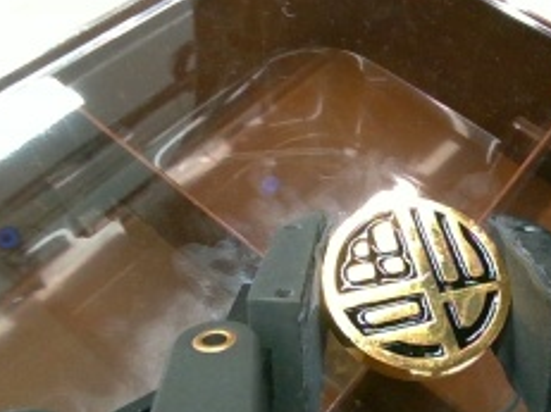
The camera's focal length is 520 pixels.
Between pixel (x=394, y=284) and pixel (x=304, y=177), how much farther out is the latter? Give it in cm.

About 12.8 cm.

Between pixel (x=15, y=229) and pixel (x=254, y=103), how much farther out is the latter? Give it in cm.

About 4.2 cm.

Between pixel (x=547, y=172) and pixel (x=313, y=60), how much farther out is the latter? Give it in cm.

About 4.6 cm.

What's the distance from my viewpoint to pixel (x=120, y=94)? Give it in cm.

18.5 cm.

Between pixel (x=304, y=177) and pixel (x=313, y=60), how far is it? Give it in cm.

approx 6.3 cm

